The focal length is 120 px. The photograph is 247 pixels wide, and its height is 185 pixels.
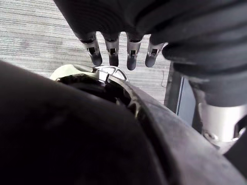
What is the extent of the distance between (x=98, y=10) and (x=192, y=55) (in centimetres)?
5.6

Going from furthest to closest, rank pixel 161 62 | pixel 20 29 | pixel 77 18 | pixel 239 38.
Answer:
pixel 161 62 → pixel 20 29 → pixel 77 18 → pixel 239 38

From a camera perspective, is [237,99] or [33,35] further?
[33,35]

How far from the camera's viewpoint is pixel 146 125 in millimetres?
73

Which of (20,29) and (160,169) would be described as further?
(20,29)

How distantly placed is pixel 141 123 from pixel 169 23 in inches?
2.27

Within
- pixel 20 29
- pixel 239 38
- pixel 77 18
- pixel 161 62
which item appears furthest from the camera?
pixel 161 62

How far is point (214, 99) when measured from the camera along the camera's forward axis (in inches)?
2.91

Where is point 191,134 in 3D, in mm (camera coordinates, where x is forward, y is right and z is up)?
(78, 43, -25)

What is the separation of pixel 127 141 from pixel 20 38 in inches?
26.63

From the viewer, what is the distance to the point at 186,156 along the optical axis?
6.0 centimetres

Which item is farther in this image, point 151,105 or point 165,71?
point 165,71

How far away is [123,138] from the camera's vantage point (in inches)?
2.48

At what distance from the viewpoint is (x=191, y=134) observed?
0.256 ft

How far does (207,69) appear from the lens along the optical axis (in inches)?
2.48

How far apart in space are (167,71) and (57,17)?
600 millimetres

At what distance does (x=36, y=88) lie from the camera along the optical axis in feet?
0.188

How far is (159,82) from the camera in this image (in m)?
0.697

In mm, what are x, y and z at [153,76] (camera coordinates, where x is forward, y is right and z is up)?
(678, 152, 114)

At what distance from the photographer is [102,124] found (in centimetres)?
6.6

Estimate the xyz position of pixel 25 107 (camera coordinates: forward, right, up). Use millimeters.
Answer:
(57, -49, -6)

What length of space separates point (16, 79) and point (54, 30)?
1.948 ft

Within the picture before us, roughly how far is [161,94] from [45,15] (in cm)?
67.8
